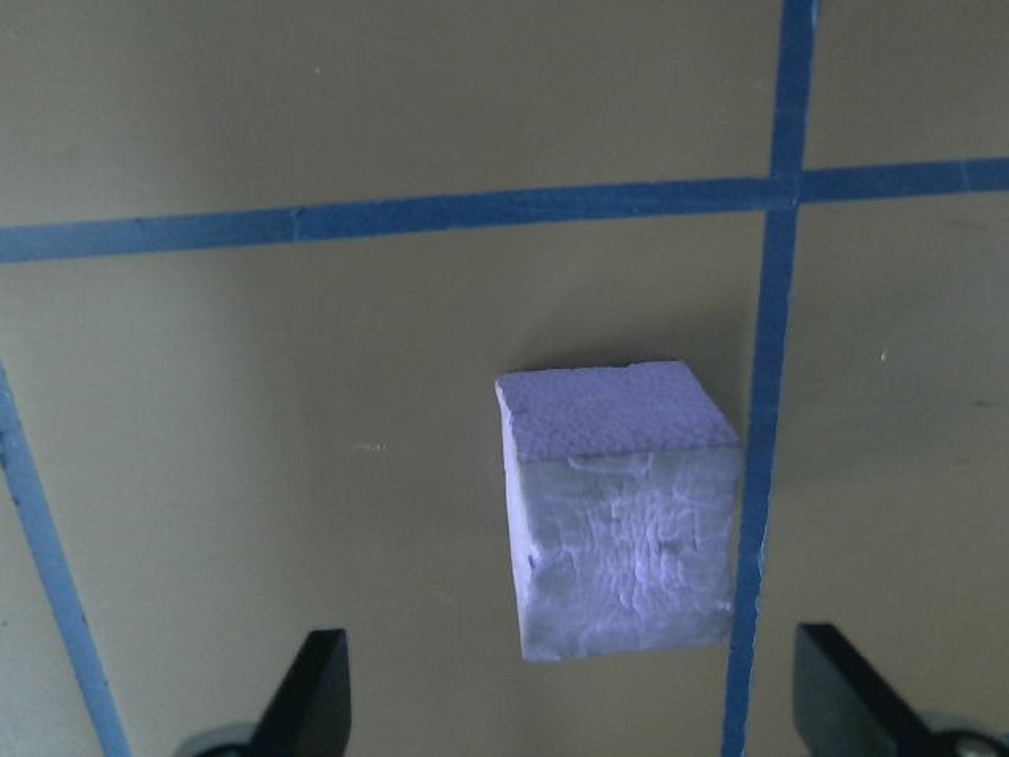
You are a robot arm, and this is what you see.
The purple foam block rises 2.4 inches from the table.
